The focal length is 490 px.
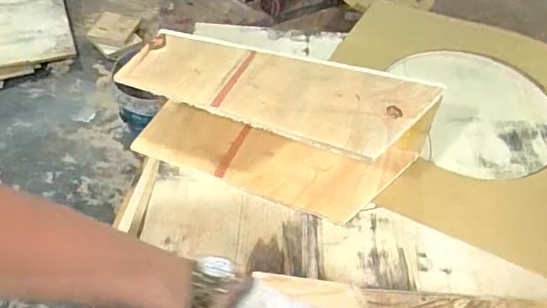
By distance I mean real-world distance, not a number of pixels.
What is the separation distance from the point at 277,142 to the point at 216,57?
15.7 centimetres

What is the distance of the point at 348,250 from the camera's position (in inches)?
24.51

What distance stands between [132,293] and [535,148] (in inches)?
24.42

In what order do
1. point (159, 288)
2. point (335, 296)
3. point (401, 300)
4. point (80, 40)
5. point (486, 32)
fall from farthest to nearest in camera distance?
point (80, 40) → point (486, 32) → point (401, 300) → point (335, 296) → point (159, 288)

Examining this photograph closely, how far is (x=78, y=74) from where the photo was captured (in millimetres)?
1995

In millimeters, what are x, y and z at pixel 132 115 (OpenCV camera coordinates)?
(-436, -119, 1516)

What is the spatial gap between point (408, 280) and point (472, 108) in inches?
12.47

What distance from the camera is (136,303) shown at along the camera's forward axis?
0.38m

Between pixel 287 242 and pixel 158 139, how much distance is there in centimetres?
25.7

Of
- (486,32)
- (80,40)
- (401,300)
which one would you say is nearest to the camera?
(401,300)

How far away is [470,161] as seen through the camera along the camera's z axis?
70.6cm

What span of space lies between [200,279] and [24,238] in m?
0.14

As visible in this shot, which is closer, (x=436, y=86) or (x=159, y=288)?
(x=159, y=288)

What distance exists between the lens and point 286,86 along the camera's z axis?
0.60m

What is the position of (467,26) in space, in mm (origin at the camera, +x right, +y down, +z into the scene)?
(345, -228, 865)

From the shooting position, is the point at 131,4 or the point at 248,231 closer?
the point at 248,231

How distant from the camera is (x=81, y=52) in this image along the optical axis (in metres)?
2.10

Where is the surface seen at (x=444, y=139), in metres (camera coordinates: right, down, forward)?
(0.258, -0.022, 0.734)

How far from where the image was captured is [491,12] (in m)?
1.02

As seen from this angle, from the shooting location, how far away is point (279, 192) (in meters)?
0.67

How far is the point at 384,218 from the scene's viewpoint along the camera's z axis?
0.65 meters

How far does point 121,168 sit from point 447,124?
1.22 metres

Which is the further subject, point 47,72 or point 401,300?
point 47,72
